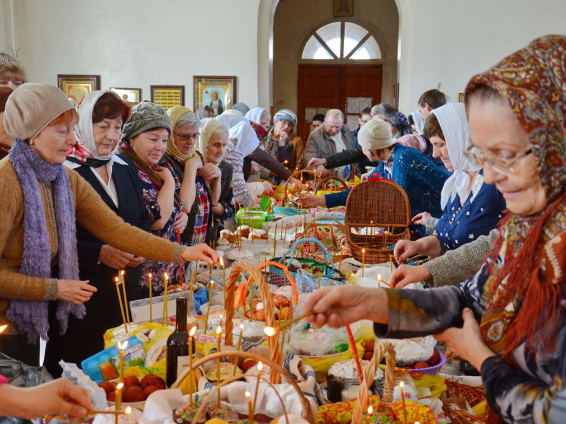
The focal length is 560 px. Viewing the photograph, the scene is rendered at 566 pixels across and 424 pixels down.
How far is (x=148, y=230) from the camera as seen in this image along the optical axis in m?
2.66

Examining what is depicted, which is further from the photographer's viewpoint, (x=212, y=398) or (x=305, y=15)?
(x=305, y=15)

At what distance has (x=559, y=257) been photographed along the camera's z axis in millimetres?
926

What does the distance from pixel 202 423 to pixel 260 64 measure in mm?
9055

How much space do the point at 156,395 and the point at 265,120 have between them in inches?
261

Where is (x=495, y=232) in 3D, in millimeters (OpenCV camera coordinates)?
(796, 76, 2090)

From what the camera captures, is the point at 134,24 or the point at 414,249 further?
the point at 134,24

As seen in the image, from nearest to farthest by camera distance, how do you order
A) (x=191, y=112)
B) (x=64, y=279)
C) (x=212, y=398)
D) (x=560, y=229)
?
(x=560, y=229)
(x=212, y=398)
(x=64, y=279)
(x=191, y=112)

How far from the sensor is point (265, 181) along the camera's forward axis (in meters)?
5.70

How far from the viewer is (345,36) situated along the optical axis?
13032mm

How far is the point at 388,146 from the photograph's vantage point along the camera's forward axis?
4.00 metres

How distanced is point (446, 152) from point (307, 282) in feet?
2.99

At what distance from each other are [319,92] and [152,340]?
1200cm

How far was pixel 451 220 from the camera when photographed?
2.47 metres

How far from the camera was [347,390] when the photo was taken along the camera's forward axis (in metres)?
1.50

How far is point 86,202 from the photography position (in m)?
2.23

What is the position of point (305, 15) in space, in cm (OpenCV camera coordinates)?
(53, -454, 1289)

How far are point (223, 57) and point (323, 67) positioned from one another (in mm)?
3983

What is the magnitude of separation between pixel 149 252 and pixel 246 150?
321 cm

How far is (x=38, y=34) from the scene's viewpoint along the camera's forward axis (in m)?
9.74

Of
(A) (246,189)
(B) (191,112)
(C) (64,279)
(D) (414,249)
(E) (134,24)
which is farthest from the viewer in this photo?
(E) (134,24)

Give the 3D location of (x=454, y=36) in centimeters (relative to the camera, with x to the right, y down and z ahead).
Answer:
(292, -300, 952)
